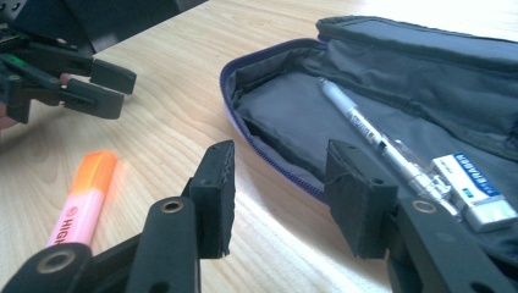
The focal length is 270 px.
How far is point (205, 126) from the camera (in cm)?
23.7
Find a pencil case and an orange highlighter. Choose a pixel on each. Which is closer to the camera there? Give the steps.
Pencil case: pixel (426, 77), depth ≈ 19.7 cm
Orange highlighter: pixel (75, 228), depth ≈ 16.9 cm
Depths: 16.9 < 19.7
Closer: orange highlighter
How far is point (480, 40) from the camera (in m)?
0.220
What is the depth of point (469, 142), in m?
0.173
